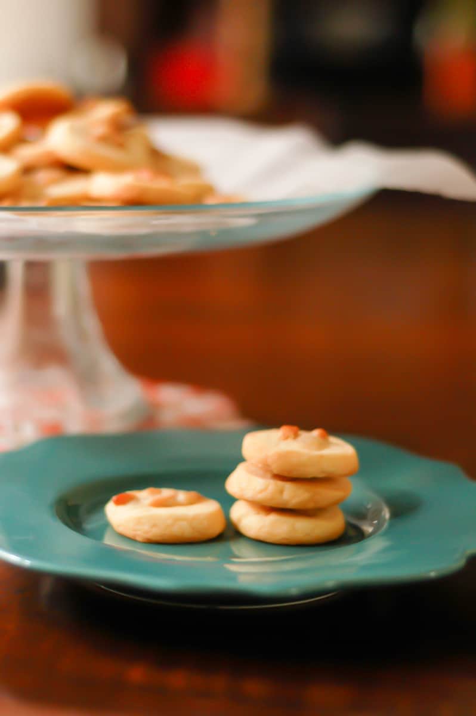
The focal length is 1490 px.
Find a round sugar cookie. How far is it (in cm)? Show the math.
Pixel: (285, 488)
Endpoints: (226, 483), (348, 495)
Span in pixels = sqrt((348 - 226)**2 + (495 - 483)**2) = 123 px
Physical span ~ 4.9 cm
Distance from the camera = focal length * physical span / span in pixels = 1490 * 4.9 / 123 = 59.4 cm
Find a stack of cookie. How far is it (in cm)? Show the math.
Pixel: (291, 485)
Endpoints: (232, 522), (353, 448)
Span in pixels = sqrt((353 - 232)**2 + (522 - 448)**2) = 142 px
Physical span ~ 5.7 cm
Distance from the camera = focal length * physical span / span in pixels = 1490 * 5.7 / 142 = 59.8 cm
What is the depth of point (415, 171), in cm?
86.2
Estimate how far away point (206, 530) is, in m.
0.60
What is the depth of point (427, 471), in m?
0.66
